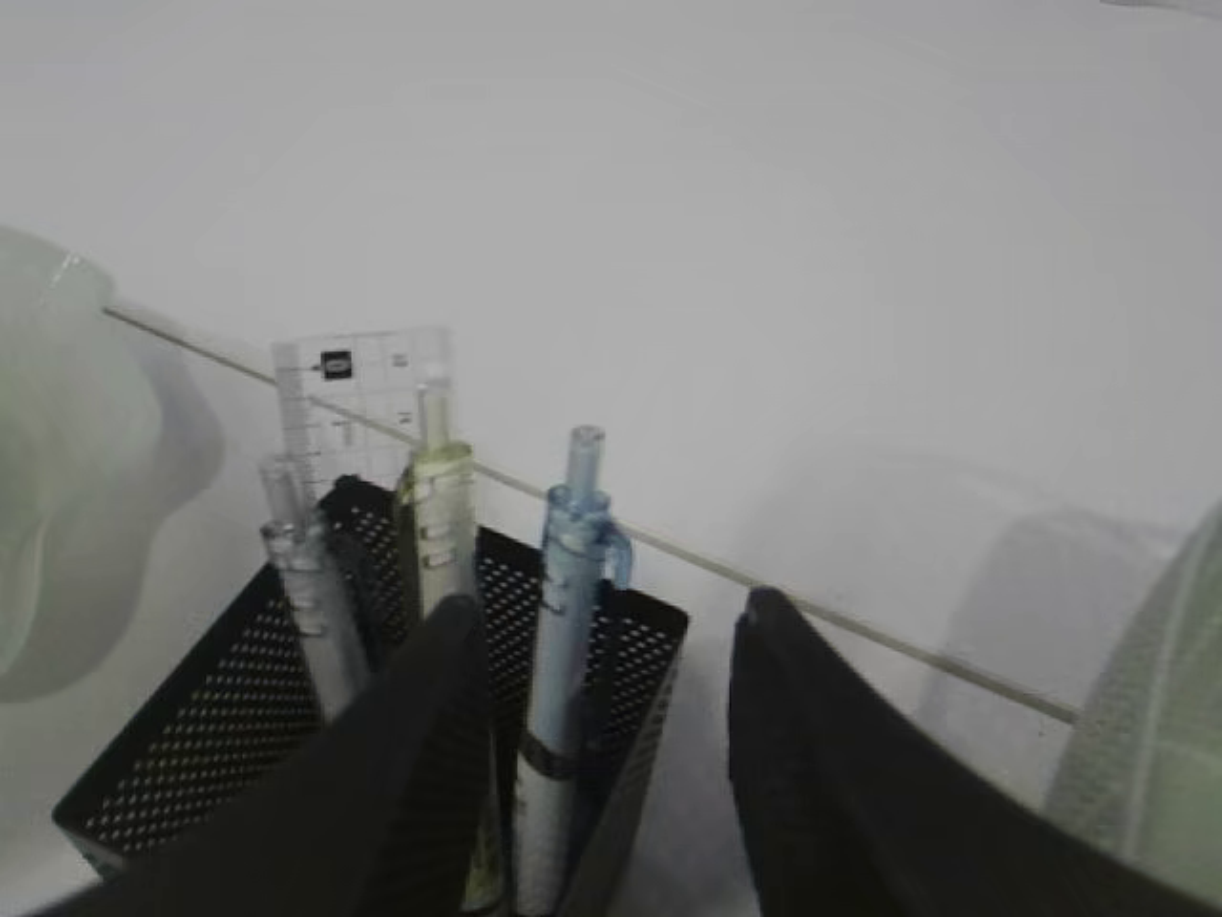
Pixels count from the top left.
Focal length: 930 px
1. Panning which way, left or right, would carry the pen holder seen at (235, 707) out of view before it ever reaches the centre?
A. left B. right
B.
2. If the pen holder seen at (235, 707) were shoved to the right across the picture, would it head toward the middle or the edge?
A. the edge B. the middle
B.
